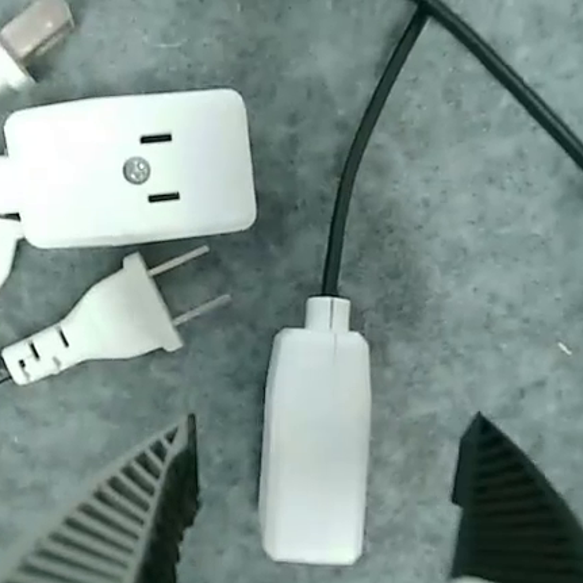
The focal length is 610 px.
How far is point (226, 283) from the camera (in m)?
0.153
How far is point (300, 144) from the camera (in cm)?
15.4
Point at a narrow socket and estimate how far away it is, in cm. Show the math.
Position in the image: (317, 445)
Edge pixels: (308, 564), (324, 296)
Size in pixels = sqrt((324 - 308)^2 + (564 - 296)^2) = 268 px
True size ≈ 5.9 cm
Distance = focal length * true size / size in pixels = 610 * 5.9 / 268 = 13.4 cm
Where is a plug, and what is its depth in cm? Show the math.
Position in the image: (108, 326)
Edge pixels: (104, 278), (122, 359)
Size in pixels = sqrt((122 - 104)^2 + (359 - 278)^2) = 83 px
True size ≈ 1.9 cm
Distance = focal length * true size / size in pixels = 610 * 1.9 / 83 = 14.0 cm
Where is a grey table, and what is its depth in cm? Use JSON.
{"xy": [536, 311], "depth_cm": 16.5}
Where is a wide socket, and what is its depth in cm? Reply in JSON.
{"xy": [123, 164], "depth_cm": 13.1}
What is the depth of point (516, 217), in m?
0.163
